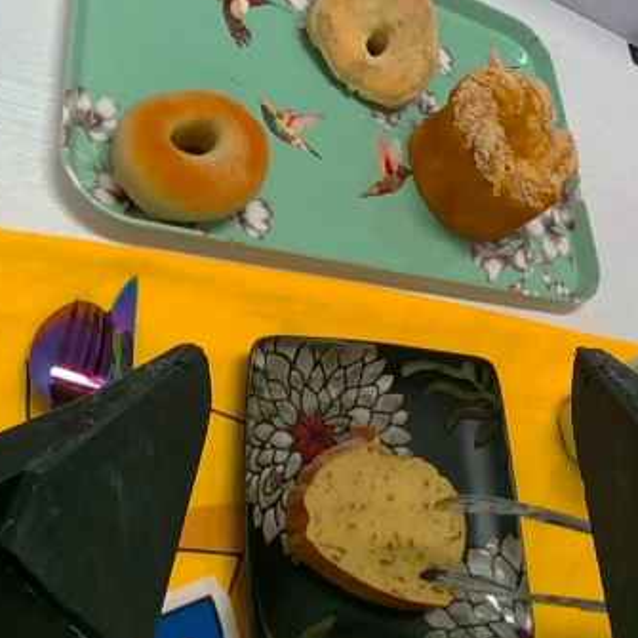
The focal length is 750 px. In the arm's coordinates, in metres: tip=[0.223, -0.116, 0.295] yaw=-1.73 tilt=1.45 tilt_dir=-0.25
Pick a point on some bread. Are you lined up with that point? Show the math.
Bread: pixel (372, 520)
Going straight down, the gripper lands at: (44, 559)
Gap right in the image ≈ 0.160 m
Gap up in the image ≈ 0.035 m
Image right, in the arm's axes = (cos(yaw), sin(yaw)) = (cos(-1.73), sin(-1.73)) = (-0.159, -0.987)
Image up, in the arm's axes = (-sin(yaw), cos(yaw)) = (0.987, -0.159)
Move = gap right × image right + gap up × image up = 0.160 × (-0.159, -0.987) + 0.035 × (0.987, -0.159) = (0.009, -0.163) m
New position = tip + move = (0.223, -0.116) + (0.009, -0.163) = (0.232, -0.279) m
Distance to move = √(0.009² + (-0.163)²) = 0.163 m
Lined up (within 0.02 m)? 0.163 ≥ 0.02, so no
